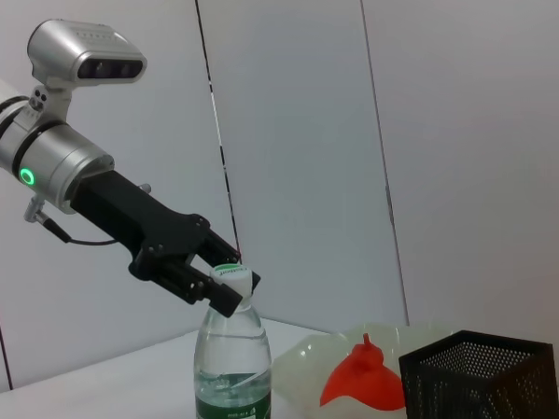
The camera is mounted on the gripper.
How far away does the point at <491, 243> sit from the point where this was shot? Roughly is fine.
59 cm

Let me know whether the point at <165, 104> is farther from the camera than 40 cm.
yes

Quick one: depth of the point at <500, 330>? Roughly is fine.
60 cm

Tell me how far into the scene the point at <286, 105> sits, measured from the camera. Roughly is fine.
85 cm

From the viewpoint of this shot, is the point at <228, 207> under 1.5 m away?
yes

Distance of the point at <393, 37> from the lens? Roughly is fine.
65 cm

